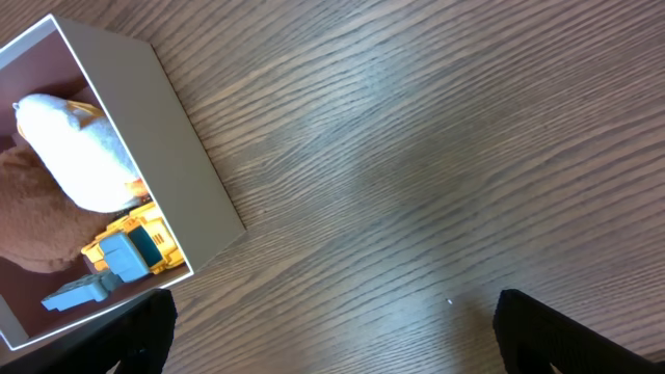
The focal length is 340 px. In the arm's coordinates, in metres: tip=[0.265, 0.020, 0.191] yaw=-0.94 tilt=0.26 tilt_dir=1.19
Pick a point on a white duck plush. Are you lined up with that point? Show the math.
White duck plush: at (65, 128)
Going straight down, the gripper lands at: (363, 178)
Gap right in the image ≈ -0.224 m
Gap up in the image ≈ 0.042 m
Image right, in the arm's axes = (cos(yaw), sin(yaw)) = (cos(-0.94), sin(-0.94)) = (0.590, -0.808)
Image up, in the arm's axes = (-sin(yaw), cos(yaw)) = (0.808, 0.590)
Move = gap right * image right + gap up * image up = -0.224 * (0.590, -0.808) + 0.042 * (0.808, 0.590) = (-0.098, 0.206) m
Target = tip + move = (0.265, 0.020) + (-0.098, 0.206) = (0.167, 0.226) m
Distance to move = sqrt((-0.098)^2 + 0.206^2) = 0.228 m
Lined up (within 0.02 m)? 0.228 >= 0.02, so no
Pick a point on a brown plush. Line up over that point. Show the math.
Brown plush: at (49, 228)
Going straight down, the gripper lands at: (363, 178)
Gap right in the image ≈ -0.247 m
Gap up in the image ≈ -0.036 m
Image right, in the arm's axes = (cos(yaw), sin(yaw)) = (cos(-0.94), sin(-0.94)) = (0.590, -0.808)
Image up, in the arm's axes = (-sin(yaw), cos(yaw)) = (0.808, 0.590)
Move = gap right * image right + gap up * image up = -0.247 * (0.590, -0.808) + (-0.036) * (0.808, 0.590) = (-0.175, 0.178) m
Target = tip + move = (0.265, 0.020) + (-0.175, 0.178) = (0.090, 0.198) m
Distance to move = sqrt((-0.175)^2 + 0.178^2) = 0.250 m
Lined up before the move (within 0.02 m)? 0.250 >= 0.02, so no
